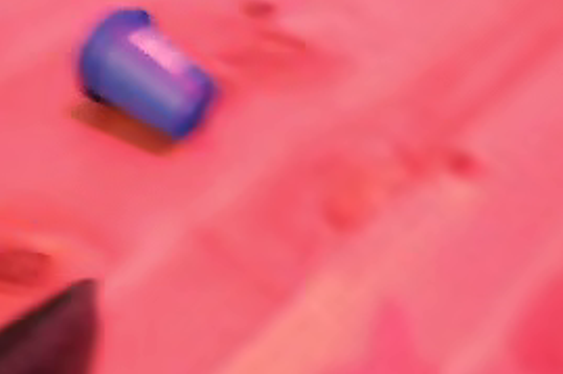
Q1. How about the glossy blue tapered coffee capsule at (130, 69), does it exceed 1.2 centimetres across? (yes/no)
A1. yes

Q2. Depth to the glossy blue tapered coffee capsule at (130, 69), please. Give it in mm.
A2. 310 millimetres

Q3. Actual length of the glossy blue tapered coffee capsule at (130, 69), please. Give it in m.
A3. 0.046 metres

